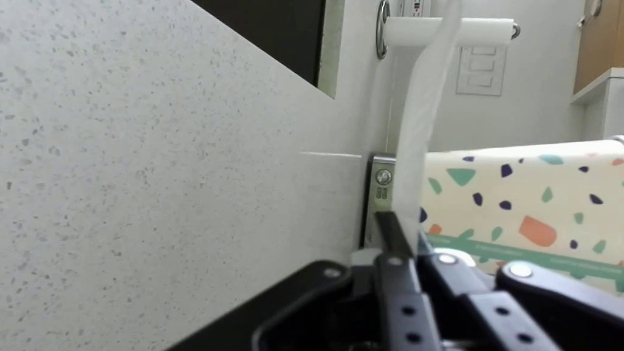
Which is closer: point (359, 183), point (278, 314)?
Point (278, 314)

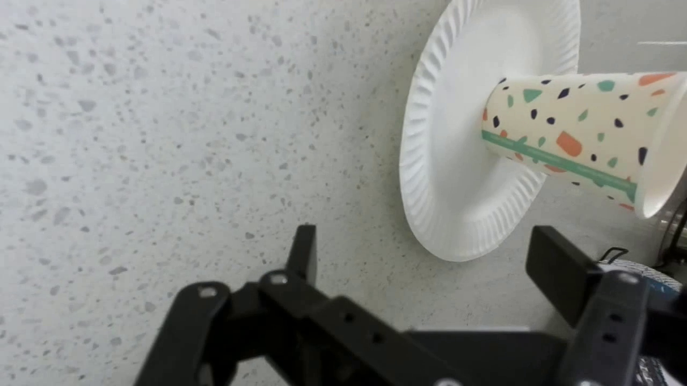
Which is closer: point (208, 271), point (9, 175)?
Point (9, 175)

